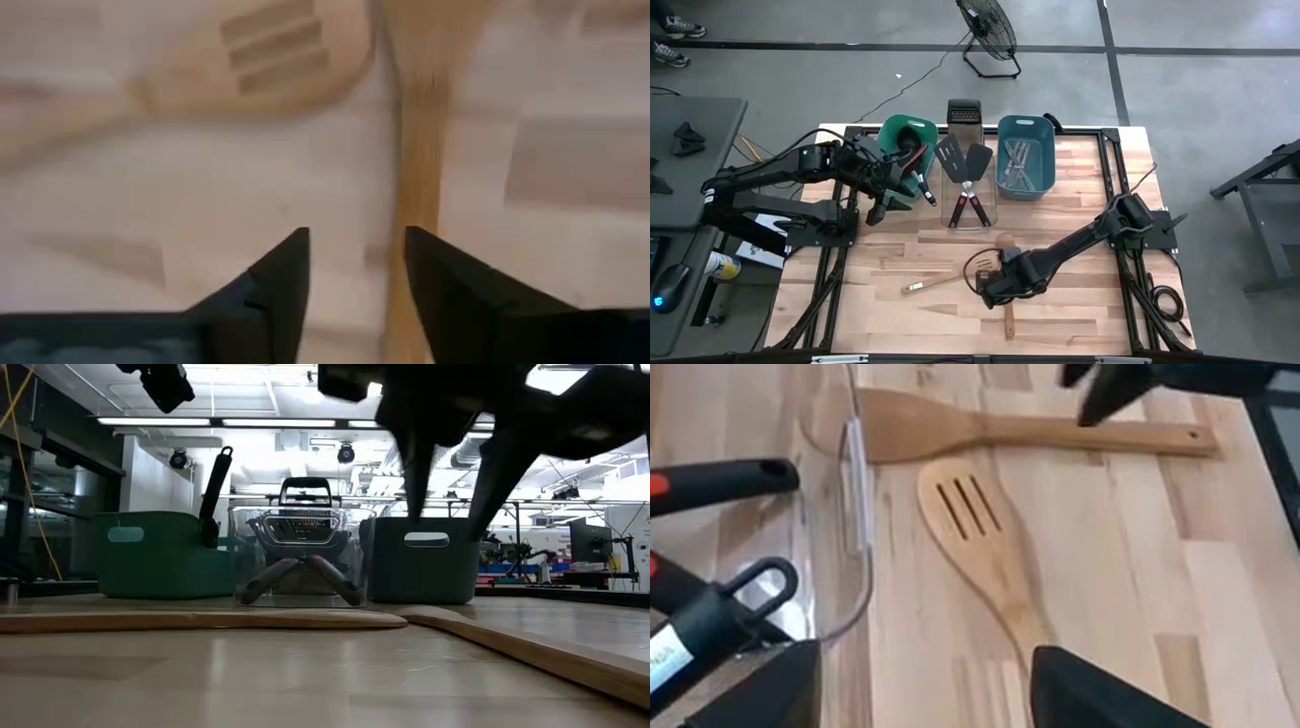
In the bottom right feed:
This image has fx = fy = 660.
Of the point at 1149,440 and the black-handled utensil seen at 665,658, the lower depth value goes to the black-handled utensil seen at 665,658.
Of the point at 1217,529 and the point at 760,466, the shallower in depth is the point at 760,466.
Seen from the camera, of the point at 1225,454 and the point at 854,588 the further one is the point at 1225,454.
